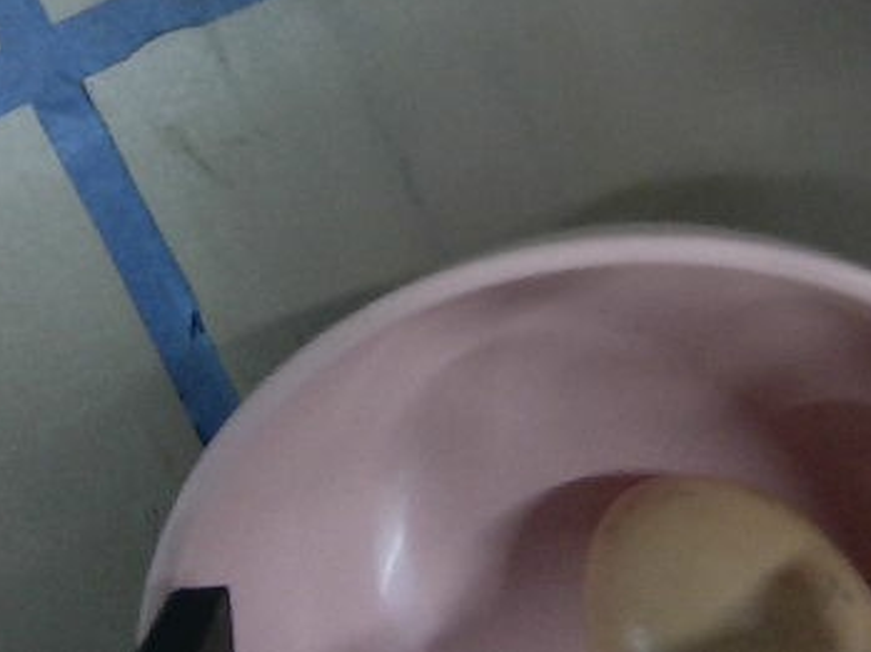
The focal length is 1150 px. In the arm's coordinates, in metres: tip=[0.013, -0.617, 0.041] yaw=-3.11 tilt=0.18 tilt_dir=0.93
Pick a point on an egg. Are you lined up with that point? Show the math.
Egg: pixel (747, 633)
Spot straight below the gripper: (582, 492)
Error right in the picture: about 0.025 m
Error up in the picture: about -0.007 m
Picture right, in the arm's axes = (cos(yaw), sin(yaw)) = (cos(-3.11), sin(-3.11)) = (-1.000, -0.032)
Picture up, in the arm's axes = (-sin(yaw), cos(yaw)) = (0.032, -1.000)
Move = error right * picture right + error up * picture up = 0.025 * (-1.000, -0.032) + (-0.007) * (0.032, -1.000) = (-0.025, 0.006) m
Target = tip + move = (0.013, -0.617) + (-0.025, 0.006) = (-0.012, -0.611) m
Length of the move = sqrt((-0.025)^2 + 0.006^2) = 0.026 m
Lined up (within 0.02 m)? 0.026 >= 0.02, so no
